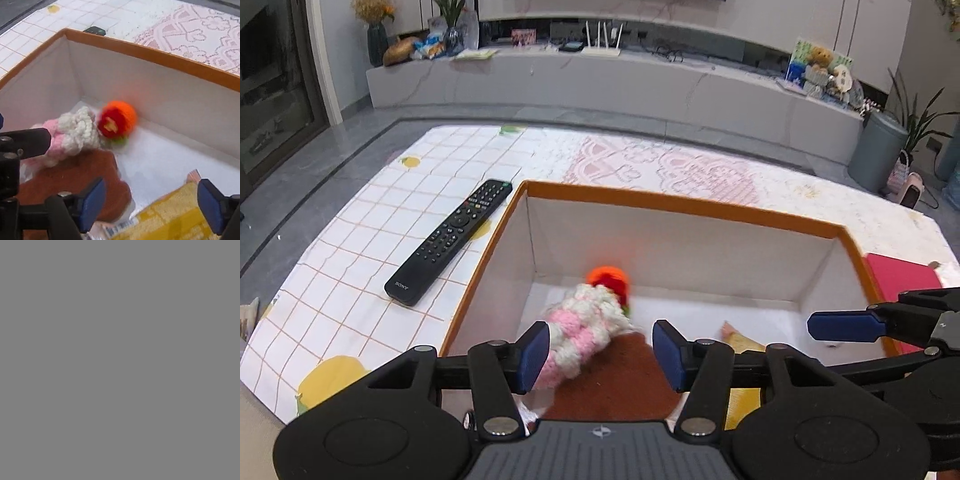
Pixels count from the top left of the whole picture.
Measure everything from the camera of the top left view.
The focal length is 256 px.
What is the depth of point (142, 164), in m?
0.28
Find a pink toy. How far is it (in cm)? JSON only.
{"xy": [69, 132], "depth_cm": 23.7}
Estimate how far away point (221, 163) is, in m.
0.27
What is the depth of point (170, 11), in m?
0.50
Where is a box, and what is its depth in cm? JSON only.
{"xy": [190, 71], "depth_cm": 22.0}
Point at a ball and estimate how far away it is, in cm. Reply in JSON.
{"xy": [119, 118], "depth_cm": 27.6}
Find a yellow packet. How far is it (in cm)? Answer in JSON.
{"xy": [173, 224], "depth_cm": 20.3}
